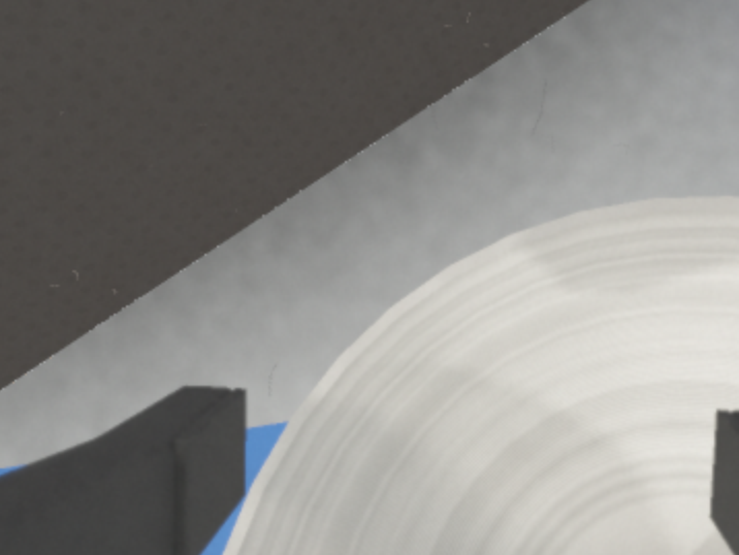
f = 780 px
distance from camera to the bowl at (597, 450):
0.176m
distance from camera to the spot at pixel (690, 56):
0.221m
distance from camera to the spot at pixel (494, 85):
0.246m
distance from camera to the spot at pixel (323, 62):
0.530m
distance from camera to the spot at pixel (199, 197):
0.577m
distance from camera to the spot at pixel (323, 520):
0.167m
